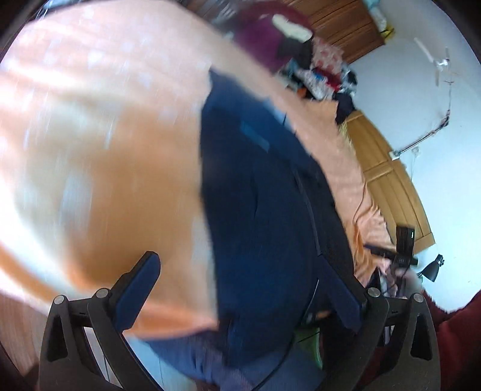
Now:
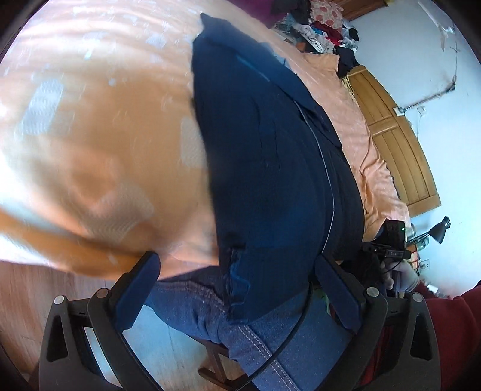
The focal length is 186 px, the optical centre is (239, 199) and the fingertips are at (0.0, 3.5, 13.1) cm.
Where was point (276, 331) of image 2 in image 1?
[260, 375]
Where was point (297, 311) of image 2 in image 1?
[278, 360]
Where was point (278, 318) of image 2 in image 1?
[263, 365]
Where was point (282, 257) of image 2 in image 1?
[270, 319]
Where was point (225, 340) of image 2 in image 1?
[217, 381]
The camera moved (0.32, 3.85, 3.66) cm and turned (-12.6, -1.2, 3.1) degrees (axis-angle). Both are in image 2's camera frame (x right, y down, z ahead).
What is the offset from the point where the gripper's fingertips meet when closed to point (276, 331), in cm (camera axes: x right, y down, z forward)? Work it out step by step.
In image 1: (260, 375)
Lens distortion: too large to triangulate
Depth by eye ~ 14.1 cm
Right of the camera ~ 3.5 cm
Down from the camera ~ 12.5 cm
From the fingertips = (right, down, depth) - fingertips = (3.5, 12.5, 14.1) - (0.0, 3.5, 13.1) = (3.5, 9.0, 1.0) cm
Between the fingers? no
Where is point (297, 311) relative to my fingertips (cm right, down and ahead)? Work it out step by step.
In image 1: (278, 360)
Lens distortion: too large to triangulate
Depth by eye ~ 15.8 cm
Right of the camera ~ 5.9 cm
Down from the camera ~ 11.4 cm
From the fingertips = (right, down, depth) - fingertips = (5.9, 11.4, 15.8) - (0.0, 3.5, 13.1) = (5.9, 7.9, 2.7) cm
Between the fingers? no
